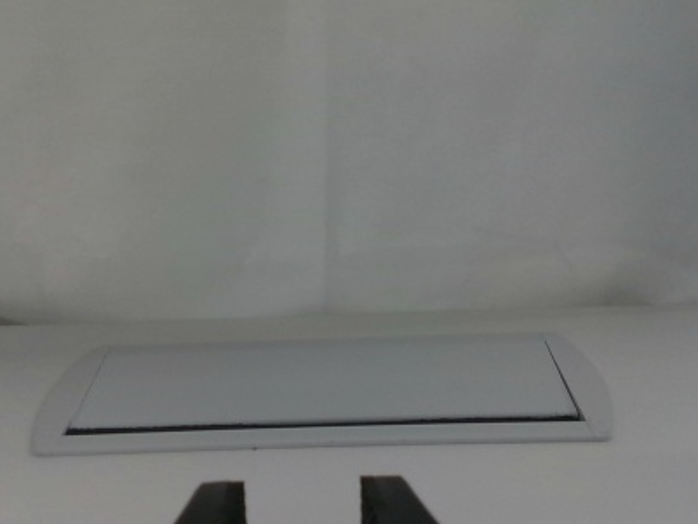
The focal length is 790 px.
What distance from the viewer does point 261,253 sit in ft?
1.874

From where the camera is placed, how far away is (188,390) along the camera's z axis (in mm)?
495

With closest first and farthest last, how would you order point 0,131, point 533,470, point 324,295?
point 533,470, point 0,131, point 324,295

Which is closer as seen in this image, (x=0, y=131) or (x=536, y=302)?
(x=0, y=131)

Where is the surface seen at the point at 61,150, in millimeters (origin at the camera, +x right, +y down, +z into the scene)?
(-195, -76, 528)

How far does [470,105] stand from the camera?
0.527 meters

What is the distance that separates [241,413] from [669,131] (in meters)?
0.347

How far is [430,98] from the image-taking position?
52.2 cm

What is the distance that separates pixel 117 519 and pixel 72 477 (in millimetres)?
47

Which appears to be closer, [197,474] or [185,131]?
[197,474]

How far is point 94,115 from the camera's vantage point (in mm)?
516

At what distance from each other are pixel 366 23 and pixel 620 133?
192 mm

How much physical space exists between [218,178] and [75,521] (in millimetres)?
244

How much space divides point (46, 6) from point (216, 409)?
0.270 m

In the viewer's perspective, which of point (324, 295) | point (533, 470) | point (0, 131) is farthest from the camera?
point (324, 295)

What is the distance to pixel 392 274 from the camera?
58.6 centimetres

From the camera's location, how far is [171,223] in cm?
55.6

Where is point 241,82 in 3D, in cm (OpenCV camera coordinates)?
(-7.0, -11.6, 50.8)

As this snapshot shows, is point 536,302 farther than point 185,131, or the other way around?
point 536,302

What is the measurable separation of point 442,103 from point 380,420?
212mm

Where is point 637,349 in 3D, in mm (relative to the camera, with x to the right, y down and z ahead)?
(187, 56, 521)

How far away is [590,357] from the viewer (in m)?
0.516

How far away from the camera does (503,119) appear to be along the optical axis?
1.753 feet
